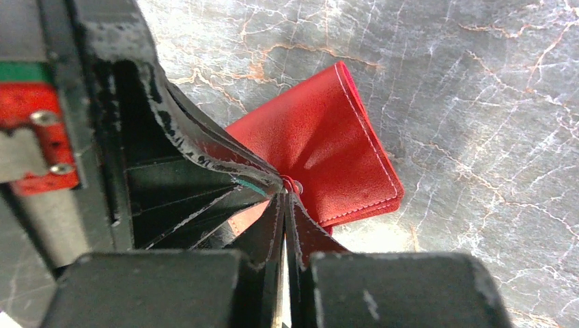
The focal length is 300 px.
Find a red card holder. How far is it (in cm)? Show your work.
Location: (308, 132)
Edges: (283, 93), (354, 220)
Size in pixels = √((354 − 283)² + (220 − 93)²) = 145 px
Actual size ≈ 7.4 cm
Depth = focal length × actual size ÷ size in pixels = 300 × 7.4 ÷ 145 = 15.3 cm
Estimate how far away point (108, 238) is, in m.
0.06
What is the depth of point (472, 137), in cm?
13.1
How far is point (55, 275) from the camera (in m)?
0.06
